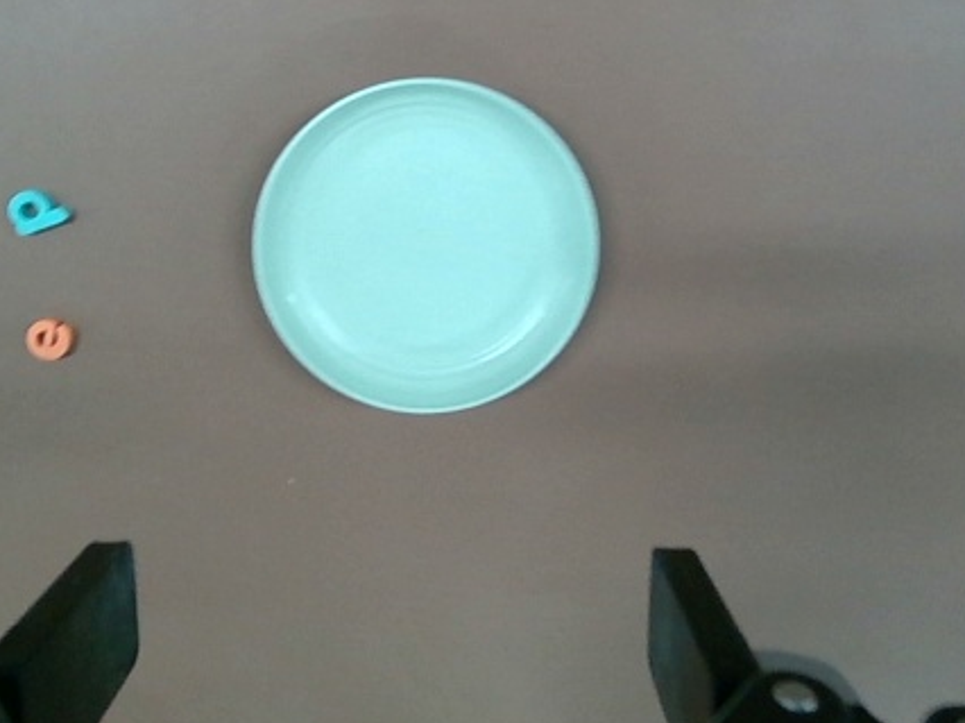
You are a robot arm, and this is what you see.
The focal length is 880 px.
Does the green plate measure less than 10 centimetres from side to side? Write 1 for yes and 0 for no.
0
Estimate the distance from the camera to the green plate.
53.0 centimetres.
